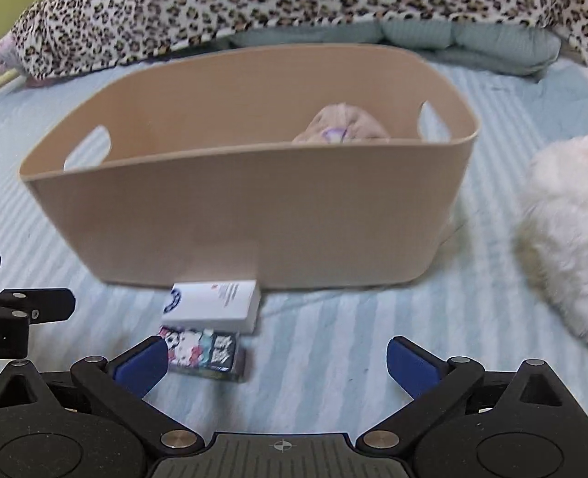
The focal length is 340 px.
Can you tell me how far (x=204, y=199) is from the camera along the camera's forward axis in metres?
0.17

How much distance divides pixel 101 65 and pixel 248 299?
745 mm

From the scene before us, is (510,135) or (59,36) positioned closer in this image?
(510,135)

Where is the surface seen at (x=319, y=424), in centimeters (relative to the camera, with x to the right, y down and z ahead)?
(1.4, 10.0, 16.6)

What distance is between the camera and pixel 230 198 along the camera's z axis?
6.44 inches

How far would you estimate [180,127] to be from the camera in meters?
0.34

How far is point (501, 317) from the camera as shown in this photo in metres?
0.20

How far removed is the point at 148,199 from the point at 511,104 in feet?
1.74

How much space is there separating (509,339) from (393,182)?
13.6cm

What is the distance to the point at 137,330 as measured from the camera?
0.21 m

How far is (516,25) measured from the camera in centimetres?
42.9

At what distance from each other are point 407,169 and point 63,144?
0.26m

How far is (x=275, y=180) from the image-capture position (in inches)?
6.11

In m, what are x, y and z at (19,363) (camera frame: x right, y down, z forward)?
(-0.077, 0.034, 0.069)

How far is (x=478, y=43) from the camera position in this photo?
510 mm

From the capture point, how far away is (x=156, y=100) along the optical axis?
315mm

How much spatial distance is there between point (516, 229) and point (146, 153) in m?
0.37

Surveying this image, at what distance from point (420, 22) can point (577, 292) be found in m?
0.55

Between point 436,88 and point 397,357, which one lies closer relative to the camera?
point 397,357

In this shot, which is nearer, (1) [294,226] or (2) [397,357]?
(2) [397,357]

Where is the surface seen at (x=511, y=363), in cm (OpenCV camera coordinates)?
(14.0, 7.7, 17.7)

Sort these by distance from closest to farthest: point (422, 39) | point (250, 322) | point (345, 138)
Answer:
point (250, 322) → point (345, 138) → point (422, 39)

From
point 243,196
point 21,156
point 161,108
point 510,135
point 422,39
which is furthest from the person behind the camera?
point 422,39
